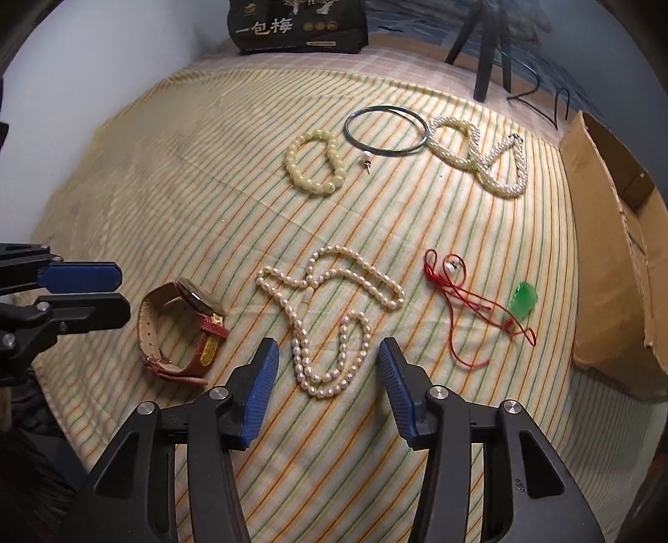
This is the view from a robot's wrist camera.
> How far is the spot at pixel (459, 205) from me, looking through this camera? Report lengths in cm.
The camera is 14.9 centimeters from the spot at pixel (459, 205).
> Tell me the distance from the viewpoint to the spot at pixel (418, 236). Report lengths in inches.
5.6 inches, roughly.
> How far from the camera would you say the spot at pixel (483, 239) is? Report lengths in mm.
Estimated at 139 millimeters.
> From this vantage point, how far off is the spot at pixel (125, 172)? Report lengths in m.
Roughly 0.201 meters.
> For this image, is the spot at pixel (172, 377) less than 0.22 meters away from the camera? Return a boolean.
True
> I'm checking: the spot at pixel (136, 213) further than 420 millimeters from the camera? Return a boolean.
False
